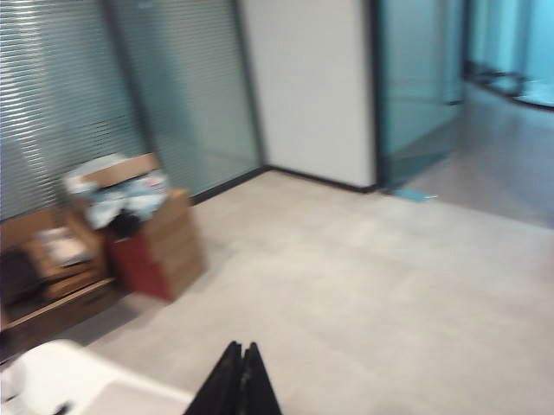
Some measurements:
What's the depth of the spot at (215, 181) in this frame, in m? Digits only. 2.889
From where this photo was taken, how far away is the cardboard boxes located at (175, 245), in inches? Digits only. 70.4
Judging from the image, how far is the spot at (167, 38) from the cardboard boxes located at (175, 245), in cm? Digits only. 134.5
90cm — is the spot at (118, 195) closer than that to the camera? no
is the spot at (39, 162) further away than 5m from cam no
